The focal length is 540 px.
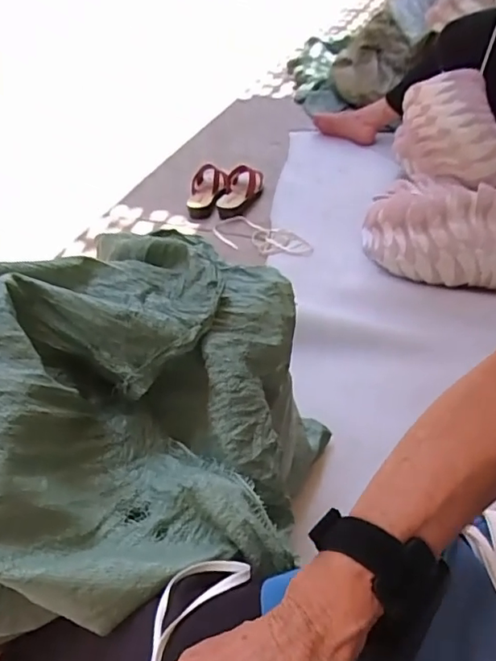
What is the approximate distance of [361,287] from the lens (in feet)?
4.12

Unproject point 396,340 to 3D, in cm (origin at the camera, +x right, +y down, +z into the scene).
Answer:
(30.4, 3.3, 111.7)

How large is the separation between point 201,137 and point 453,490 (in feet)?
6.36

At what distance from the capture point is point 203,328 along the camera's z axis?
60.8 cm

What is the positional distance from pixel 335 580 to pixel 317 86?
243.6cm

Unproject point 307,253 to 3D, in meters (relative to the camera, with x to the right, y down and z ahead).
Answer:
(0.147, -0.174, 1.397)

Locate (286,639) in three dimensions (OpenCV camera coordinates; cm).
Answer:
(1.8, 14.6, 23.2)

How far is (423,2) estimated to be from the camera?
2216 millimetres

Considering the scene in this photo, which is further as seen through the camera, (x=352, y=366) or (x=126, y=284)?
(x=352, y=366)

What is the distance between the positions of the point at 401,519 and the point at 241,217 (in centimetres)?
134.3

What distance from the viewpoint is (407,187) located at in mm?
1339

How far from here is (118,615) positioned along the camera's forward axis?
0.39 meters

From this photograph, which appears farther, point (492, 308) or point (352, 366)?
point (492, 308)

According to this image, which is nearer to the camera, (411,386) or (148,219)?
(411,386)

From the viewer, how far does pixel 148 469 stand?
547 mm

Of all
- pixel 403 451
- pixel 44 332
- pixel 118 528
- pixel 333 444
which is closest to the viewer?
pixel 403 451

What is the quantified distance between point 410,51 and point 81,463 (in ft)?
6.33

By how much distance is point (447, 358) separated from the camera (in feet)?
3.51

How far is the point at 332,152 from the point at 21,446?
169.0cm

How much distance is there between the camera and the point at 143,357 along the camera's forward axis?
22.70 inches

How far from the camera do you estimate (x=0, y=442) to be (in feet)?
1.34

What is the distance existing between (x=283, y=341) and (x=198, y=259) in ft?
0.45

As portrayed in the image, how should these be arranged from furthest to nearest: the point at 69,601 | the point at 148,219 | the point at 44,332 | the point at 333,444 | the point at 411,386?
1. the point at 148,219
2. the point at 411,386
3. the point at 333,444
4. the point at 44,332
5. the point at 69,601
